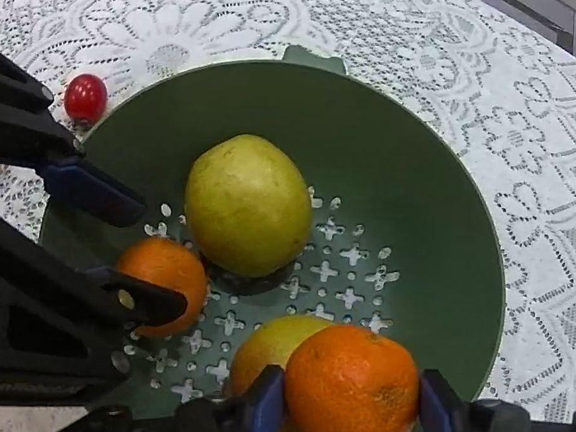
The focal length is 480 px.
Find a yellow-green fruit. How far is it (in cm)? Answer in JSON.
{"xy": [245, 199], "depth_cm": 21.4}
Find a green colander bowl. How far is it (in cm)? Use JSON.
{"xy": [401, 253], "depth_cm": 26.8}
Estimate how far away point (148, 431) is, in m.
0.088
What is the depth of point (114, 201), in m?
0.180
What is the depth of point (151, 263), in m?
0.204
